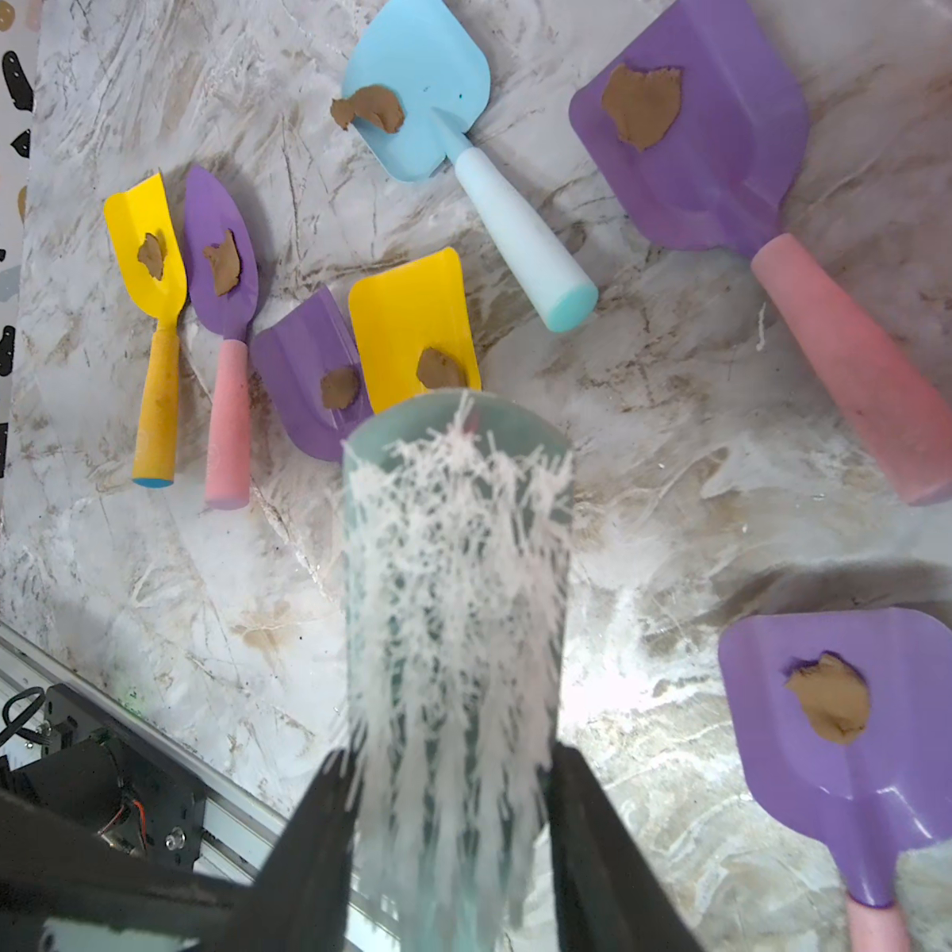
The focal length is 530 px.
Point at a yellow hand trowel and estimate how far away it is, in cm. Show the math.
Location: (140, 226)
Endpoints: (139, 184), (171, 484)
Span in the image = sqrt((171 - 139)**2 + (484 - 184)**2) = 302 px
Physical span ~ 20.2 cm
Distance from the camera = focal length * physical span / span in the image = 530 * 20.2 / 302 = 35.5 cm
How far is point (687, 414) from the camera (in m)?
0.230
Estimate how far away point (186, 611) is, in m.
0.388
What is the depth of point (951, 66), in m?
0.189
